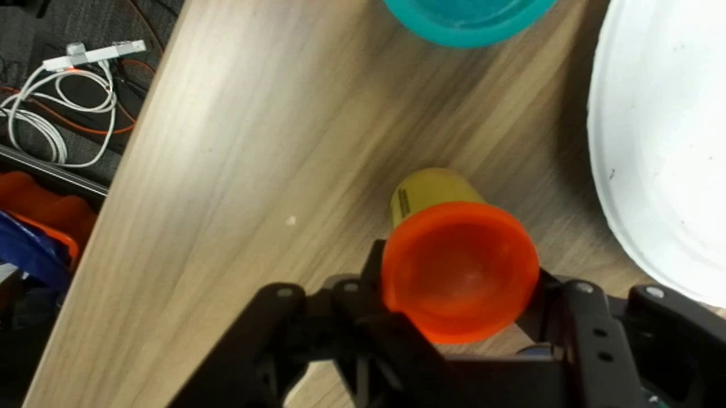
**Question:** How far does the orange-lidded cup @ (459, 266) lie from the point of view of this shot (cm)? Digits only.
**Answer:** 14.0

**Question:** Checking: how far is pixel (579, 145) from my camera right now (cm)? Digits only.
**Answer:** 17.5

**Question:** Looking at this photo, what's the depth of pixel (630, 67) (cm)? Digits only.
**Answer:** 14.0

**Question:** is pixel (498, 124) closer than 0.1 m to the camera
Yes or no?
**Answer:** No.

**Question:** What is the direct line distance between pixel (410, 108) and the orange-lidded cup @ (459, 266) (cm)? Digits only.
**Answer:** 6.7

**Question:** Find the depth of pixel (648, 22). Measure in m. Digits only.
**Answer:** 0.134

